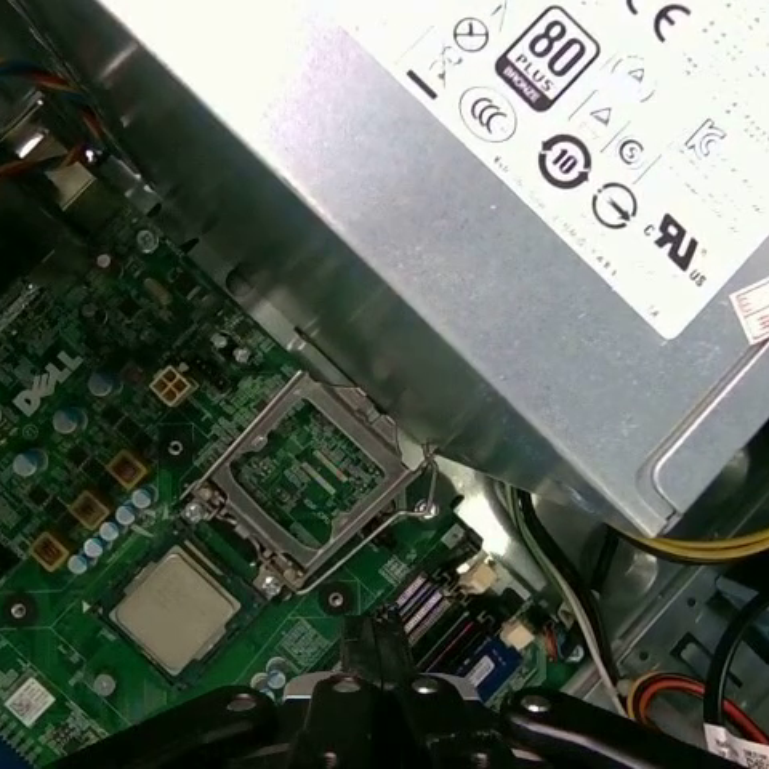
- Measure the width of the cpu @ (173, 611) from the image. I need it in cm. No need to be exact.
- It's about 3 centimeters across.
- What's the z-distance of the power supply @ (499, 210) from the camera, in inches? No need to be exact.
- Close to 3 inches.
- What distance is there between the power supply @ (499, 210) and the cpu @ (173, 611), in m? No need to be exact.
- approx 0.18 meters
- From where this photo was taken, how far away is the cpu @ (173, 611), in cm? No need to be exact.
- 21 centimeters or so.
